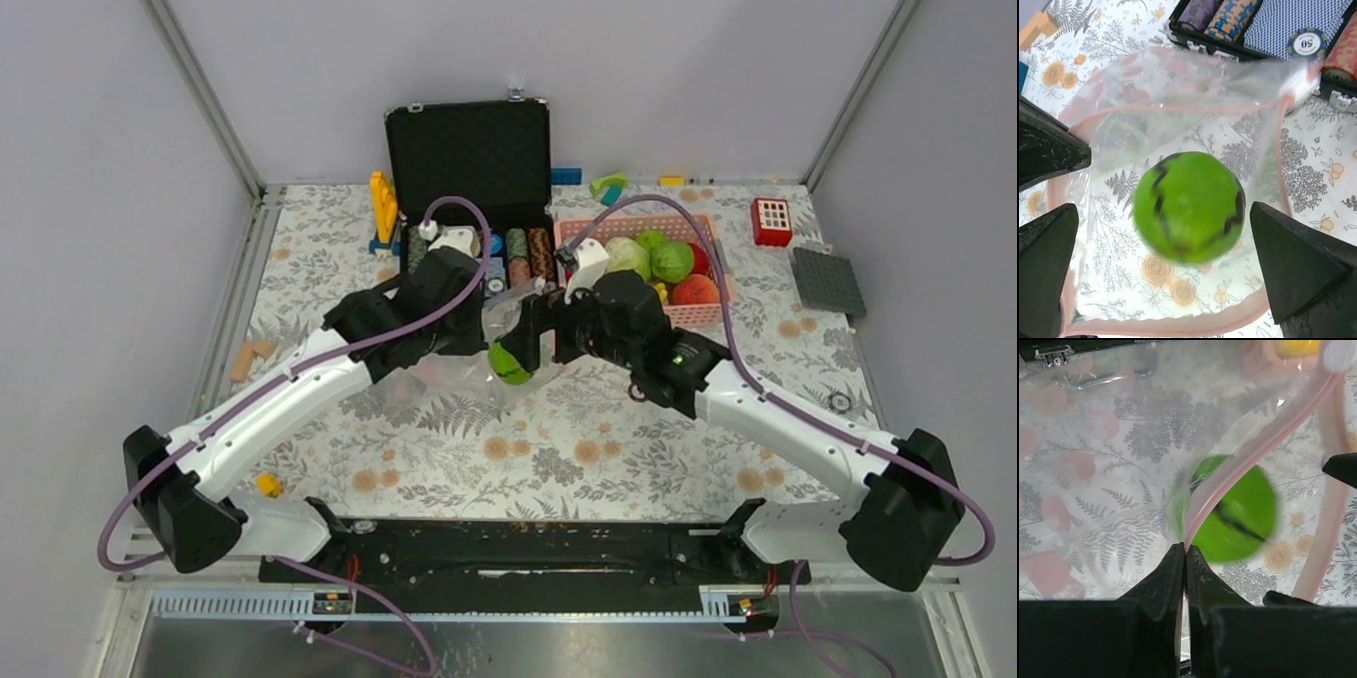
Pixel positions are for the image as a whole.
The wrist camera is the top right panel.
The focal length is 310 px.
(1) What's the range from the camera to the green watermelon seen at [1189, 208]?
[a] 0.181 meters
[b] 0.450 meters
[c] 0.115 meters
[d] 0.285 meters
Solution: a
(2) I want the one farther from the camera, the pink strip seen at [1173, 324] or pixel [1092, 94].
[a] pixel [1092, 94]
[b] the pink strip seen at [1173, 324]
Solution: a
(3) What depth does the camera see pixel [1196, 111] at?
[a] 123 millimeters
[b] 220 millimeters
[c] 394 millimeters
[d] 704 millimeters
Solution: c
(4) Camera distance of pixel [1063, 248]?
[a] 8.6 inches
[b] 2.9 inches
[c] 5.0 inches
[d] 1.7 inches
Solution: c
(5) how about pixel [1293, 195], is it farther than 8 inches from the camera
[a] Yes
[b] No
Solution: a
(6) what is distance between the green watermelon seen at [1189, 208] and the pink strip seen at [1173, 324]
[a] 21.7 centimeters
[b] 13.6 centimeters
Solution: a
